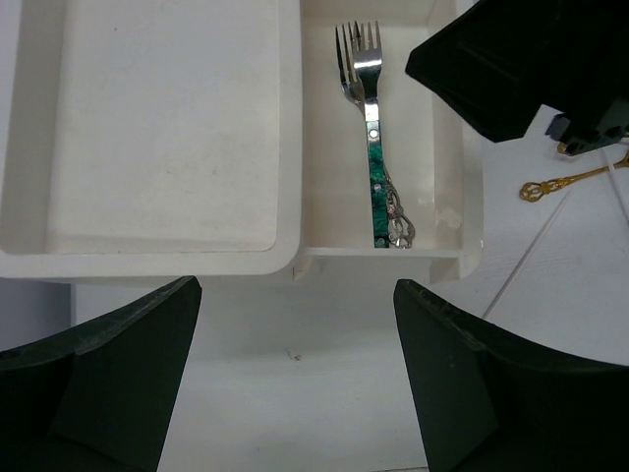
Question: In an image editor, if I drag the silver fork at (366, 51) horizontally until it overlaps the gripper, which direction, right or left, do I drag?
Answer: left

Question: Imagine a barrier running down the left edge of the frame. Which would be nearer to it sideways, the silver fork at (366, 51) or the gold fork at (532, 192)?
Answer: the silver fork

